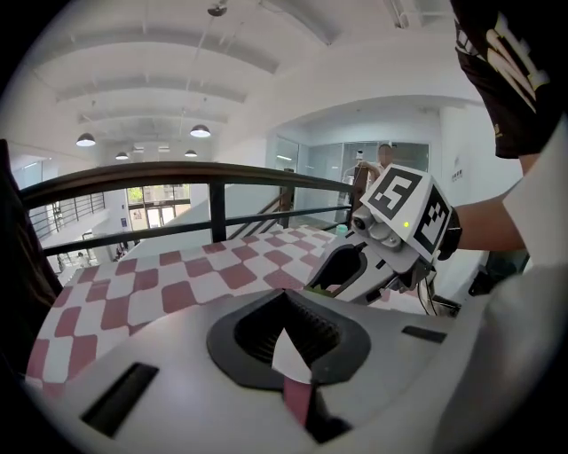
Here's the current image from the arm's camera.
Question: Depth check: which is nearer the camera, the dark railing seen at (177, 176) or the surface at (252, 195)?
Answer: The dark railing seen at (177, 176).

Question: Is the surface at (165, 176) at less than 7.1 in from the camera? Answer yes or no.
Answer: no

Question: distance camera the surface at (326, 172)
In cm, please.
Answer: I'd say 409.3 cm.

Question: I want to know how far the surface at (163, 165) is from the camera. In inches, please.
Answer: About 12.8 in.

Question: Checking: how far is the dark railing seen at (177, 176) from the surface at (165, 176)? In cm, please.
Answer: About 4.2 cm, straight-line.

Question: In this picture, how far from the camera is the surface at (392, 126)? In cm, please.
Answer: 221.6 cm from the camera.

